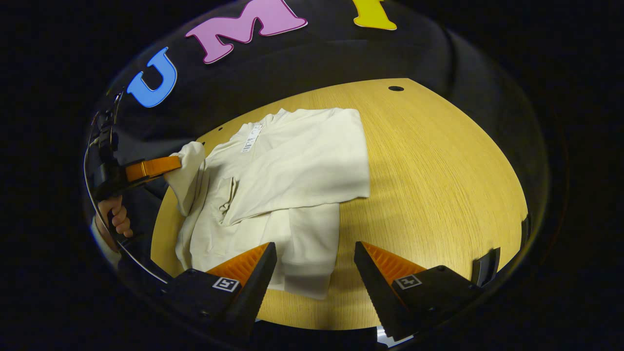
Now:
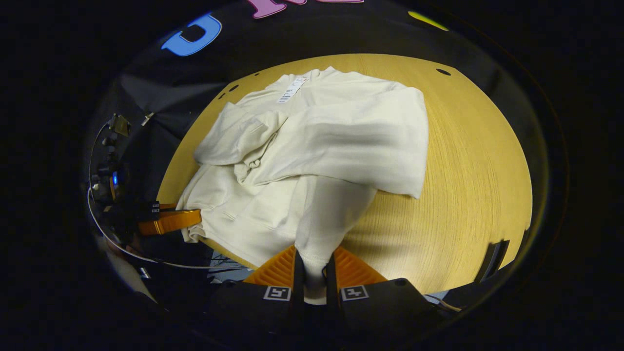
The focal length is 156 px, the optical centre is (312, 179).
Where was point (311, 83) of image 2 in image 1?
[267, 129]
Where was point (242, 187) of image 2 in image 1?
[222, 228]
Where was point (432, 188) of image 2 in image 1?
[386, 194]
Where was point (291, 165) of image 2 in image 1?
[260, 203]
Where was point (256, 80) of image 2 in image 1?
[221, 134]
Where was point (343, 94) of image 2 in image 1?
[293, 134]
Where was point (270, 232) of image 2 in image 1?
hidden
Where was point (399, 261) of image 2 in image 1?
hidden
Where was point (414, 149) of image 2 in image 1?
[357, 165]
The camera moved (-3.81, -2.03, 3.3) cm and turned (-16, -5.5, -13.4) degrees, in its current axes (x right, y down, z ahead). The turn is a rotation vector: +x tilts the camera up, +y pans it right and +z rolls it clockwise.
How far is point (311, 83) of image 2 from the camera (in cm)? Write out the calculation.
Same point in image 1: (267, 129)
Lens distortion: too large to triangulate
Depth ≈ 34.2 cm
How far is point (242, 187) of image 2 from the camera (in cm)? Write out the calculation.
Same point in image 1: (222, 228)
Lens distortion: too large to triangulate
Depth ≈ 25.2 cm
